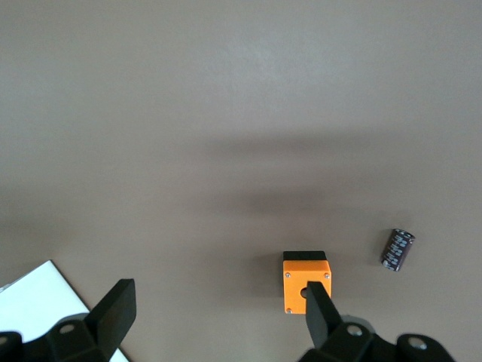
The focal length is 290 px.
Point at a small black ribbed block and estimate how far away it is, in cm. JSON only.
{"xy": [397, 250], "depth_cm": 45.4}
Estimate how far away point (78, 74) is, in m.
0.463
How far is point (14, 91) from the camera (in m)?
0.484
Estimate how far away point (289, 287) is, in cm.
45.3
